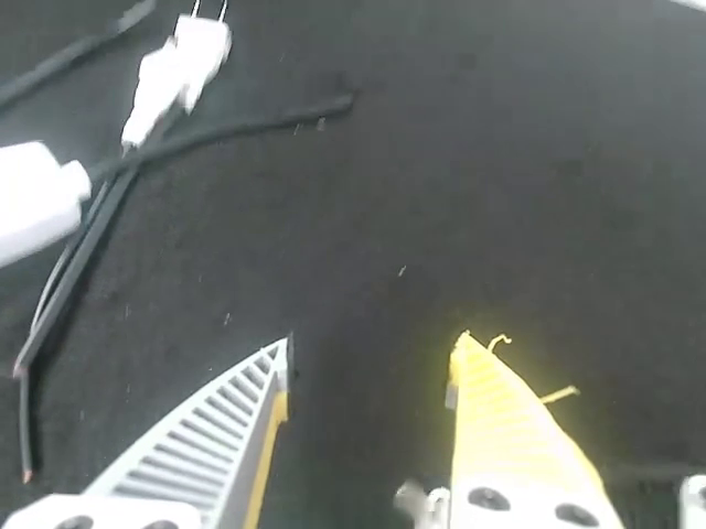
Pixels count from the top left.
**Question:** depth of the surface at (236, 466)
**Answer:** roughly 83 millimeters

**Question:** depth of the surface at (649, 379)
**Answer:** roughly 240 millimeters

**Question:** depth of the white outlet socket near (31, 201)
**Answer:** roughly 171 millimeters

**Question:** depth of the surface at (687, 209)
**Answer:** roughly 310 millimeters

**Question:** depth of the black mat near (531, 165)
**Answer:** roughly 283 millimeters

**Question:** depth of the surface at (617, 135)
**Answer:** roughly 319 millimeters

